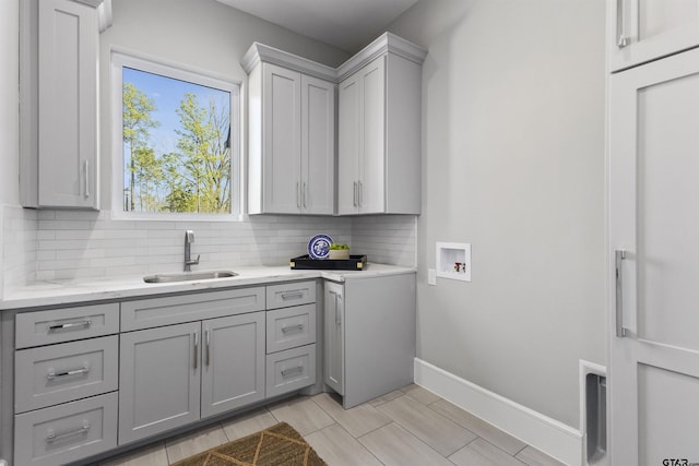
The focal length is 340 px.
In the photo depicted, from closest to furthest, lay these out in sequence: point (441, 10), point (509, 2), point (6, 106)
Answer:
point (6, 106)
point (509, 2)
point (441, 10)

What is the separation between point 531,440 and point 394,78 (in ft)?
8.27

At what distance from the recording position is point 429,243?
2588mm

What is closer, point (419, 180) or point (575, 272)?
point (575, 272)

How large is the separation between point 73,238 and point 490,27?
9.82ft

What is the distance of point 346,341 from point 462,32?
229 centimetres

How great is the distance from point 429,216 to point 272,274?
1.26 m

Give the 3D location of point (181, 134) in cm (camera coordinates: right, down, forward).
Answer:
(-131, -77, 263)

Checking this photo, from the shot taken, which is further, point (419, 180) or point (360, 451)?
point (419, 180)

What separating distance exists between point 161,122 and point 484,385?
297 centimetres

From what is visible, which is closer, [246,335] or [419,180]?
[246,335]

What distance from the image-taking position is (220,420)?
2.14 m

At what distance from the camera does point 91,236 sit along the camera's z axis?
221 centimetres

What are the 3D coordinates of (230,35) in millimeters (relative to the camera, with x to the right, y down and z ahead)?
(-967, -1613, 2740)

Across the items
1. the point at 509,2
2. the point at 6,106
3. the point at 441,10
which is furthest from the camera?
the point at 441,10

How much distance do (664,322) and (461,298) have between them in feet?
4.11

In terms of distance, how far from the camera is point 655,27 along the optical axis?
3.80 ft

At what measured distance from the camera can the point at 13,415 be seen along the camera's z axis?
4.95 ft

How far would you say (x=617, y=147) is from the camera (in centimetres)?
123

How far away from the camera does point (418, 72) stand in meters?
2.64

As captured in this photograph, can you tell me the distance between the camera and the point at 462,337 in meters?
2.33

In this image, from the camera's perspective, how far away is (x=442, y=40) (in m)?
2.49

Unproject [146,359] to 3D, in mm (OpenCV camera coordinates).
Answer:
(-1107, 692, 1835)
